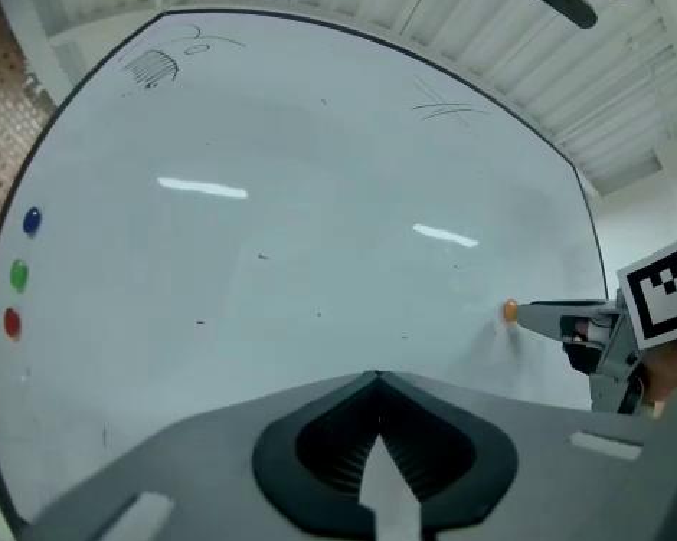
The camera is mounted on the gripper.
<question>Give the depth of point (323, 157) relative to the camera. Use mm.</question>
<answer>I'd say 212 millimetres.</answer>
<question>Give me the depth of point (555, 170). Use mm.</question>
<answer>About 368 millimetres.</answer>
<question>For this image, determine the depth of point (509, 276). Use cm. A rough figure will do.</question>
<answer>About 23 centimetres from the camera.</answer>
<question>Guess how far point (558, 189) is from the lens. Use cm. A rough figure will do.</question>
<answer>That's 34 centimetres.</answer>
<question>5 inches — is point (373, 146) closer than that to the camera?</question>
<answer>No.</answer>
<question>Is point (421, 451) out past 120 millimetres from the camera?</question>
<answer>No.</answer>
